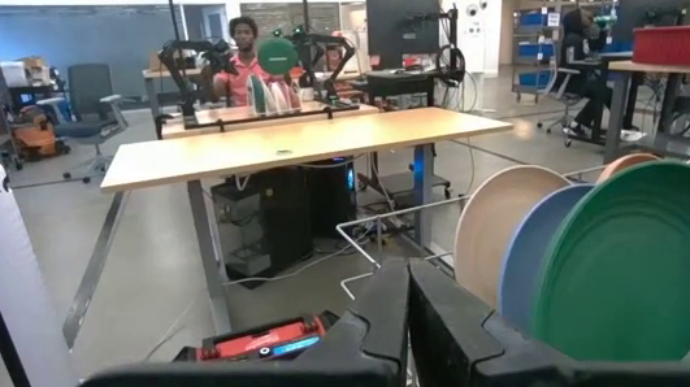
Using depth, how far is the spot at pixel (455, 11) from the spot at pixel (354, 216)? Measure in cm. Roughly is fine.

approx. 151 centimetres

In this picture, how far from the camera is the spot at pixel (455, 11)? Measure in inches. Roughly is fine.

approx. 108 inches

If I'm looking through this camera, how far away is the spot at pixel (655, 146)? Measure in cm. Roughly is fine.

approx. 309 centimetres

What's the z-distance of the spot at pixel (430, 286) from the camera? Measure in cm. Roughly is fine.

approx. 8 centimetres

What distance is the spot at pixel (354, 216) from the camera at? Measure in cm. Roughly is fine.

approx. 270 centimetres

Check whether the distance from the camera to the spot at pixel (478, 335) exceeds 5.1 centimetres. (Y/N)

Y

